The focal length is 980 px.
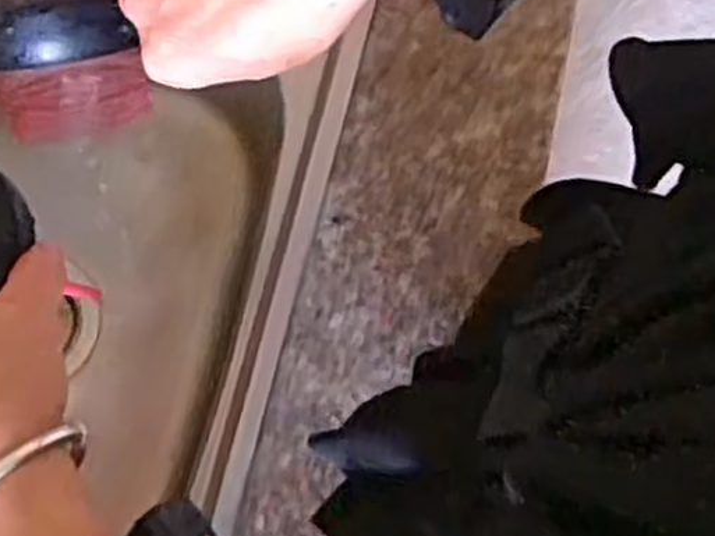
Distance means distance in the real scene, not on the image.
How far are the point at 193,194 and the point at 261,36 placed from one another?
1.600 feet

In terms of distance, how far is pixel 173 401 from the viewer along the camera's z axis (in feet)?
2.505

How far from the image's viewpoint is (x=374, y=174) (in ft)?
2.036

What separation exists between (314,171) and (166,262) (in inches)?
8.70

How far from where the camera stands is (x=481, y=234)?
617 millimetres

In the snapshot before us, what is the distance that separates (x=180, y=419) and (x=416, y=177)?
0.924 ft

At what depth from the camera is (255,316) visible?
596 mm

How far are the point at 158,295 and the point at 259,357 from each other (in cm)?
22.1

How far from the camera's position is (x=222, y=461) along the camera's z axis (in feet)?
1.863

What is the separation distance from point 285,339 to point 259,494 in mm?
89

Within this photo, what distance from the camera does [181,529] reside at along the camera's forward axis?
365 millimetres

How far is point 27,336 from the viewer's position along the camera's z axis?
339 mm

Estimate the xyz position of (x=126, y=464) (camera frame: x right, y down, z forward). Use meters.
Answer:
(-0.171, 0.144, 0.725)

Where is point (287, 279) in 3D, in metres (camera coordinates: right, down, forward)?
(-0.044, 0.006, 0.601)

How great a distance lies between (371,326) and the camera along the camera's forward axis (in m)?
0.601

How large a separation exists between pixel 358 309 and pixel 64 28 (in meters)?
0.278

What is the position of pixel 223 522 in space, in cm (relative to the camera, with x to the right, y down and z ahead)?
(-7.6, 14.0, 55.6)

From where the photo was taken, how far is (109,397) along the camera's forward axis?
74.2 cm
